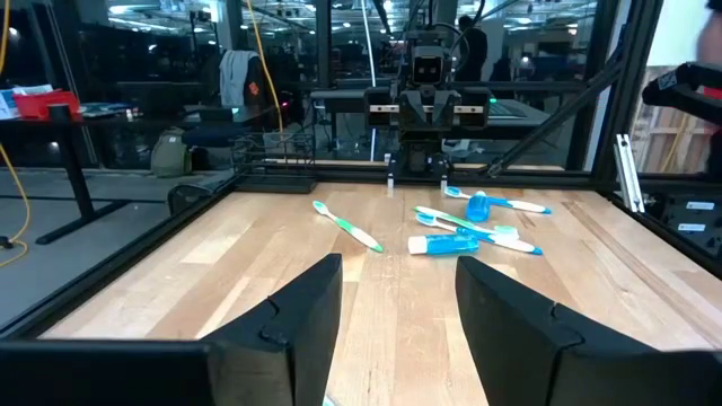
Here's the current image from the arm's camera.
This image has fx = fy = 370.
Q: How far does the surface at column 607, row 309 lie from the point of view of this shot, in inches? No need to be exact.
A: approximately 15 in
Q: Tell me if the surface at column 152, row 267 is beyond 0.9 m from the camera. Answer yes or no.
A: no
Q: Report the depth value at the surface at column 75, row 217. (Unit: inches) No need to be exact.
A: approximately 104 in
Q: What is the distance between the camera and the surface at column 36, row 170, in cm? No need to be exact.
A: approximately 372 cm
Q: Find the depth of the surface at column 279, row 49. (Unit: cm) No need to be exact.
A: approximately 333 cm
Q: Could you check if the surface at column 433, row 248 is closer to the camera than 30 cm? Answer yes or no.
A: no
